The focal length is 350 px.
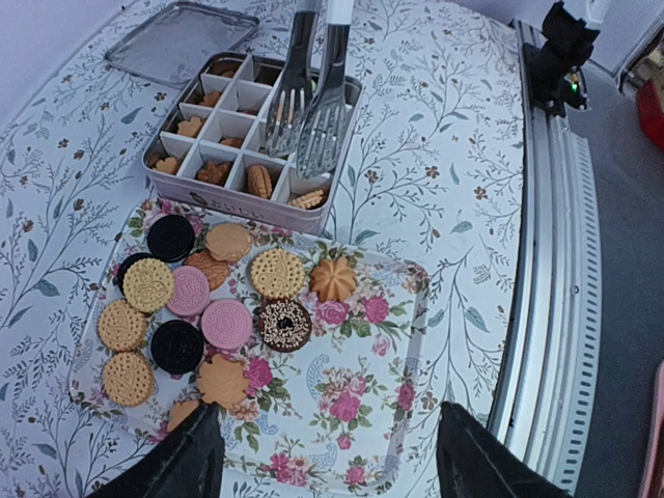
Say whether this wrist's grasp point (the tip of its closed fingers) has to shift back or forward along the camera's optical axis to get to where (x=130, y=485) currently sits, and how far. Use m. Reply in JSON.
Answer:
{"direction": "back", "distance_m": 0.042}

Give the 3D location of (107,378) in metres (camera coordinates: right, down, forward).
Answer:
(-0.190, 0.115, 0.249)

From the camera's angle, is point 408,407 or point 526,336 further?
point 526,336

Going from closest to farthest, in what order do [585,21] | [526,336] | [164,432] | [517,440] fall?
[164,432] → [517,440] → [526,336] → [585,21]

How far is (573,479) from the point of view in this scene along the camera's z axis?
258mm

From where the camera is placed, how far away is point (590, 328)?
1.080ft

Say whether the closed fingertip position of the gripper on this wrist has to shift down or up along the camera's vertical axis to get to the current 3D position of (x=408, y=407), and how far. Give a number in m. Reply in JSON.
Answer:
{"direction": "down", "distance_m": 0.084}

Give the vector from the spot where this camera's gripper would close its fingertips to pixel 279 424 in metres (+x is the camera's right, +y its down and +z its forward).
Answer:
(-0.041, 0.097, 0.171)

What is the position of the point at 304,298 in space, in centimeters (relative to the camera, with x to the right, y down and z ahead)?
(-2.2, 4.7, 31.0)

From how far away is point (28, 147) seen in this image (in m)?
0.34

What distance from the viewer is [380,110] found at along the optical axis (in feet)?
1.36

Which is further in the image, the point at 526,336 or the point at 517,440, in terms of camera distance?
the point at 526,336

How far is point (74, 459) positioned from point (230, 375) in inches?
7.28

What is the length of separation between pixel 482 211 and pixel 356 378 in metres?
0.23

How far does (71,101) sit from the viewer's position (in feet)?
1.24

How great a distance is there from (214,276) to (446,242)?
0.23m

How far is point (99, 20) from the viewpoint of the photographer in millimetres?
456

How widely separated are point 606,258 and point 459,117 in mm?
277

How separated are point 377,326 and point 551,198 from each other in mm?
293

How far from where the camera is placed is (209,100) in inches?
14.12

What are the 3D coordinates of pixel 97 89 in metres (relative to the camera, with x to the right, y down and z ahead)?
(-0.324, -0.216, 0.389)

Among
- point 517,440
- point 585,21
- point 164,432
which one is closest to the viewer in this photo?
point 164,432

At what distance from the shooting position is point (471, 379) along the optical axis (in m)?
0.30

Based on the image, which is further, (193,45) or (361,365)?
(193,45)

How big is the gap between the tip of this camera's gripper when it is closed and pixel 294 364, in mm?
200

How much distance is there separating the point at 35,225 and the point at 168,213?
0.17m

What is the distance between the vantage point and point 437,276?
1.103 ft
